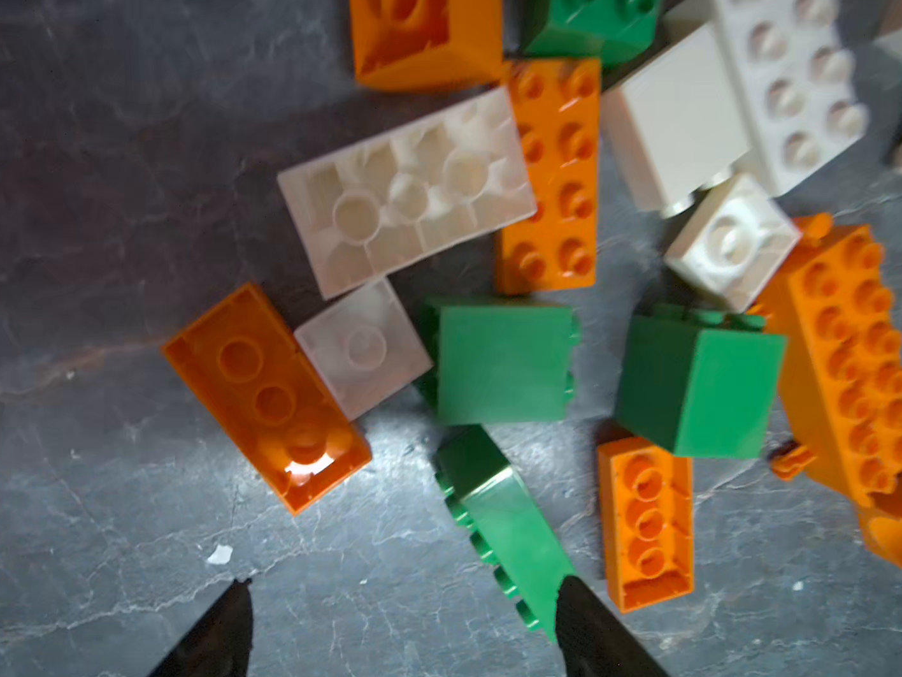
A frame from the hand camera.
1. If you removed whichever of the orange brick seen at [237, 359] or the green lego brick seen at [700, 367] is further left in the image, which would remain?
the green lego brick
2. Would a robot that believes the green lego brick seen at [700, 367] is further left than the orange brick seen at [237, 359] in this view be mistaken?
yes
